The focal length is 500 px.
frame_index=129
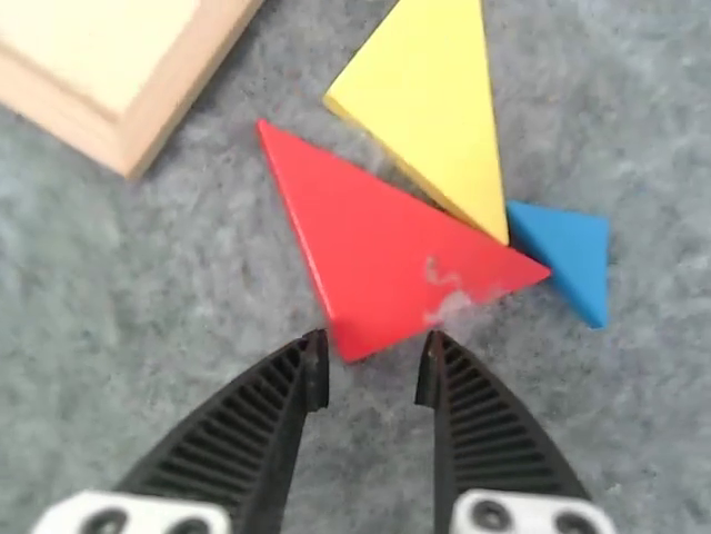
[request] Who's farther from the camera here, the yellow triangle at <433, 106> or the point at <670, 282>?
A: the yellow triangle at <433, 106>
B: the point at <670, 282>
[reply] B
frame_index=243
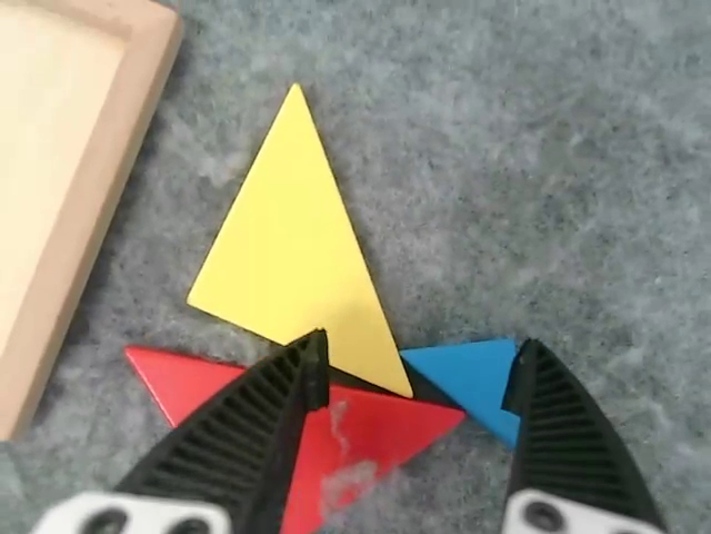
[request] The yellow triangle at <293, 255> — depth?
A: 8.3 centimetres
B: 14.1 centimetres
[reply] B
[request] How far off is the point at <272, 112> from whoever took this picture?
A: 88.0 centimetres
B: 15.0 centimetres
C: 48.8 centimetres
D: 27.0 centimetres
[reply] B
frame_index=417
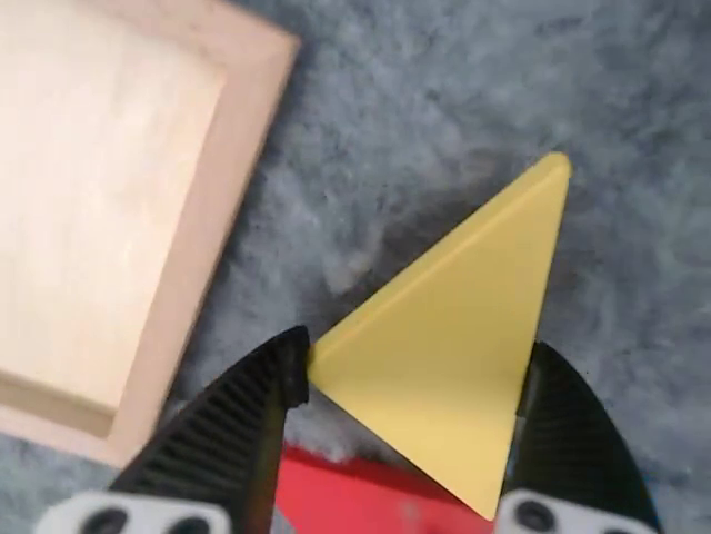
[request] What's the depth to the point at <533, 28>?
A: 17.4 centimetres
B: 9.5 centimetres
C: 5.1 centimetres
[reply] B
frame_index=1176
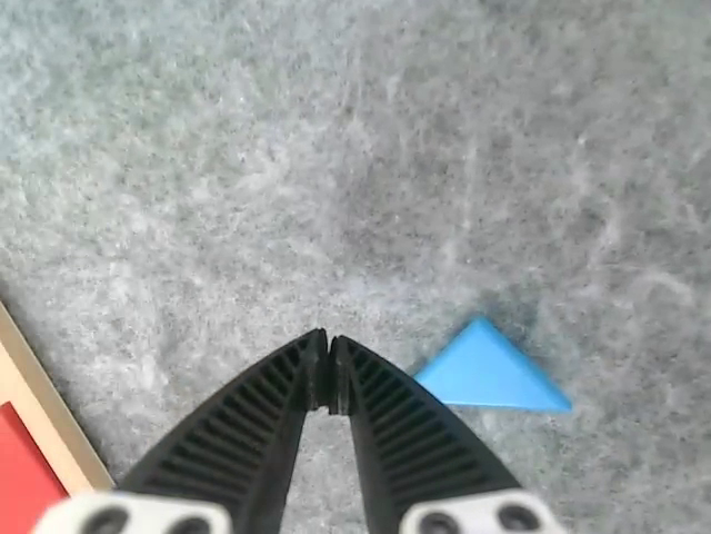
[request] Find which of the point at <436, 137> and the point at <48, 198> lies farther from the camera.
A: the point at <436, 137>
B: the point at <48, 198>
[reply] B
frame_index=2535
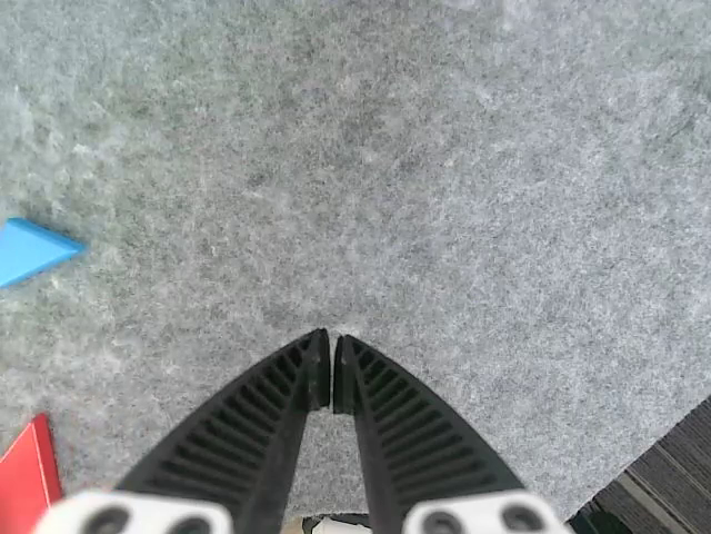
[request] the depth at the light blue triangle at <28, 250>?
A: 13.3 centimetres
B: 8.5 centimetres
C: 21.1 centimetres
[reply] C
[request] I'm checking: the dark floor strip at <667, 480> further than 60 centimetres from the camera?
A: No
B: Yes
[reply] B
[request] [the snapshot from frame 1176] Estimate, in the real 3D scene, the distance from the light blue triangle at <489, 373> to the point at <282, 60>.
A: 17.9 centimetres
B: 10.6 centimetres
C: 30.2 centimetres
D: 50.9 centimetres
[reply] B
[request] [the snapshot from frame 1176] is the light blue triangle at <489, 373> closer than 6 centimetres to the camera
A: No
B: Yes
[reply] A
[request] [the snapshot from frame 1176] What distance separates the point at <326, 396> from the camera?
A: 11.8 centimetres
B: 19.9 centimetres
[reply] A
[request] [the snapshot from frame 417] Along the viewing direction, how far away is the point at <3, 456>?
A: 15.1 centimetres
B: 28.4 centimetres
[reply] A
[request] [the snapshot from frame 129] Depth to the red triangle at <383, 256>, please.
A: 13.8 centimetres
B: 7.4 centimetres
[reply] A
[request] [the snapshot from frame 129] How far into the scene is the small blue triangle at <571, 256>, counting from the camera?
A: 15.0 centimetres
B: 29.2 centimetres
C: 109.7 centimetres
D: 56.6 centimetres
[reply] A
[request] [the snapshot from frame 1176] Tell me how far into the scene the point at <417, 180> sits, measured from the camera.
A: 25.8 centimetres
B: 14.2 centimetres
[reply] B
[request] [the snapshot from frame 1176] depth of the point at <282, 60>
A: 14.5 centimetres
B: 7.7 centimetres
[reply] A
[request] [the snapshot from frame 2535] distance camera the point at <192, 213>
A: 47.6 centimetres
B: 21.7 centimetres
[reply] B
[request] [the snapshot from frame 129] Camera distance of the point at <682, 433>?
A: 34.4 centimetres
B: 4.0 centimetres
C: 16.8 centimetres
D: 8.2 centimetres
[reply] C
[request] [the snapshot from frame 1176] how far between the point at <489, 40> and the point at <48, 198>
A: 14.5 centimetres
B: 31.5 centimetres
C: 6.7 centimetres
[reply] A
